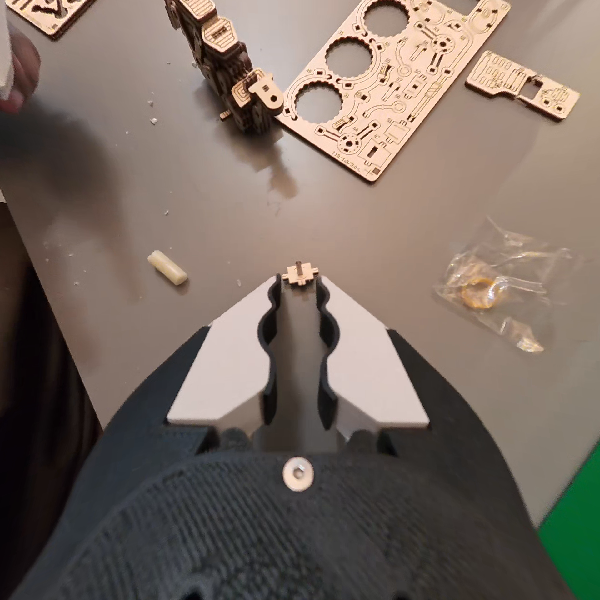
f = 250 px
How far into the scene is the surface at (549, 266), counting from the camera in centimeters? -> about 14.5 cm
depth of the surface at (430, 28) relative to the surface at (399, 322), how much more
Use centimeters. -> about 2.4 cm
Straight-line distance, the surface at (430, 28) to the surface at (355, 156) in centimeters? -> about 11.3 cm
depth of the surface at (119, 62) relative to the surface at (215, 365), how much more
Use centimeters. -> about 11.4 cm
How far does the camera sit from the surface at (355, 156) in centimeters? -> about 17.0 cm
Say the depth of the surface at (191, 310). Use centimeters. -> about 16.4 cm
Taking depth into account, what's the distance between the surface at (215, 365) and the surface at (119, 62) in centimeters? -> about 25.7 cm
